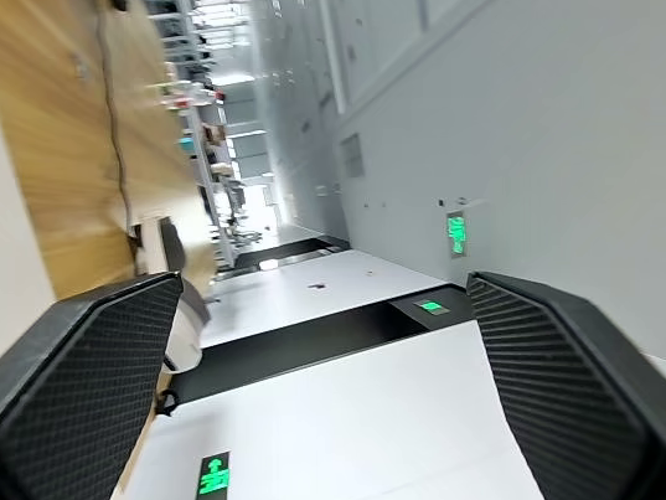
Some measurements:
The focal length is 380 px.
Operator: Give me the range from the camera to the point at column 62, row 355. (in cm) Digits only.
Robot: 6.0
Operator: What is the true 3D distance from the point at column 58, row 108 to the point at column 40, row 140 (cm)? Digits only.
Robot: 9.5
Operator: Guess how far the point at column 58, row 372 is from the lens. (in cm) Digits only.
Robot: 5.9
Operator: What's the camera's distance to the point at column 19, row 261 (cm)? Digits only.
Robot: 33.5
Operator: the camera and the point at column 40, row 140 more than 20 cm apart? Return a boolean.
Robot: true
